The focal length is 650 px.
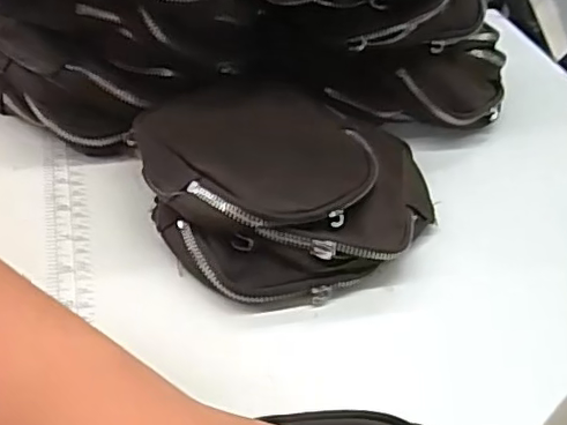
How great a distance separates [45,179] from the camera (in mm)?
405

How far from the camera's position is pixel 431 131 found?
1.628 feet

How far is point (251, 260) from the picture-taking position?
1.154 ft

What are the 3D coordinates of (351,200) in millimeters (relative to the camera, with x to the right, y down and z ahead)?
(39, -7, 376)

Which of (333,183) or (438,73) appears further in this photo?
(438,73)

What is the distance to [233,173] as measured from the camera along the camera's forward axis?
368 mm

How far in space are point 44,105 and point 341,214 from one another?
7.86 inches

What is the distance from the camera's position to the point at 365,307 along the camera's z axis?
355 mm

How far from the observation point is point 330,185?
376 millimetres

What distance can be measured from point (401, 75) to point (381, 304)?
0.183 metres

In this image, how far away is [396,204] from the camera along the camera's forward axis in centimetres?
39.4

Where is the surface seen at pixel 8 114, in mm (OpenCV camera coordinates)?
(-185, -66, 452)

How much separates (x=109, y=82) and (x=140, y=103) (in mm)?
23

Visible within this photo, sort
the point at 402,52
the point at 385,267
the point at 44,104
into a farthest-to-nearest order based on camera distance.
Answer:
the point at 402,52, the point at 44,104, the point at 385,267

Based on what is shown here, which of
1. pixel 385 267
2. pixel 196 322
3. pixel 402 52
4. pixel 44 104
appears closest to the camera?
pixel 196 322

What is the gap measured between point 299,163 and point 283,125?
39mm

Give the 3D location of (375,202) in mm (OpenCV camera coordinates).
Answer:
(55, -6, 386)

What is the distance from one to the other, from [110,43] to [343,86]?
6.44 inches

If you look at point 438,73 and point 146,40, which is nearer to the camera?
point 146,40

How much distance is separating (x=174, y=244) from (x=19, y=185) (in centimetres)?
10.8

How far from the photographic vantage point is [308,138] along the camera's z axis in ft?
1.326

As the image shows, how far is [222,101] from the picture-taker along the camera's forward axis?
0.421m

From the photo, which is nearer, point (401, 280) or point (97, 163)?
point (401, 280)
